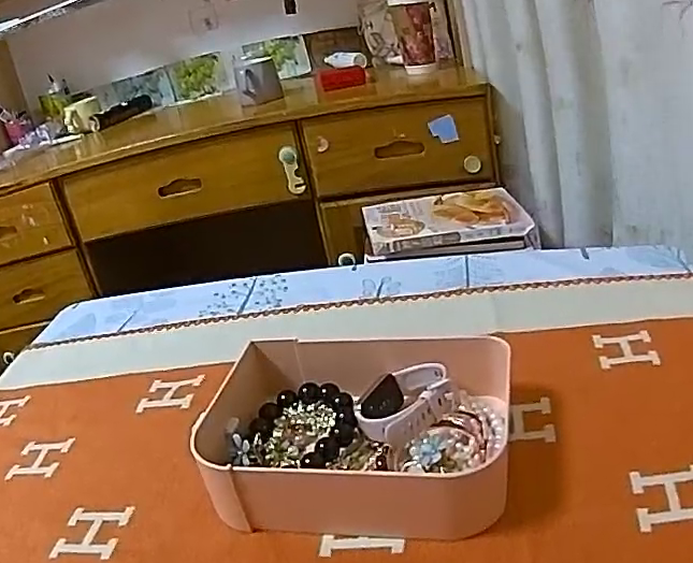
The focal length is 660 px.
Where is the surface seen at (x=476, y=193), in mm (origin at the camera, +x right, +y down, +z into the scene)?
(220, -153, 1099)

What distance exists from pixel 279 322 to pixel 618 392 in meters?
0.294

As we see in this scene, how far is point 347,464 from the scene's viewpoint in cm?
38.3

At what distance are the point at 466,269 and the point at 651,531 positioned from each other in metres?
0.344

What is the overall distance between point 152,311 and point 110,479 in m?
0.266

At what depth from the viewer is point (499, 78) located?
1.154 m

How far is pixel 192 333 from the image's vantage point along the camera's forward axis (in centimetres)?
59.3

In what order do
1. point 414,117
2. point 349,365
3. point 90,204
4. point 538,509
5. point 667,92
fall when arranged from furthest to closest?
point 90,204 → point 414,117 → point 667,92 → point 349,365 → point 538,509

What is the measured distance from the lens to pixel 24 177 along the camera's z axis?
1.253 meters

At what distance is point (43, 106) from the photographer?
162.8 centimetres

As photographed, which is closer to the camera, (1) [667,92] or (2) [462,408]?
(2) [462,408]

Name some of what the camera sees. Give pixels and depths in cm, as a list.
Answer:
- pink tray [364,508]: 32.7 cm

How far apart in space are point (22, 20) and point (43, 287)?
25.60 inches

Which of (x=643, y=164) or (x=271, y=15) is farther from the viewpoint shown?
(x=271, y=15)

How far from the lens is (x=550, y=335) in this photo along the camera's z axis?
1.601ft

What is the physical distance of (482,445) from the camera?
1.211ft

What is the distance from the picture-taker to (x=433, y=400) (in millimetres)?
381

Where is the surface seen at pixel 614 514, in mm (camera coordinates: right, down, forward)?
(148, 117, 319)
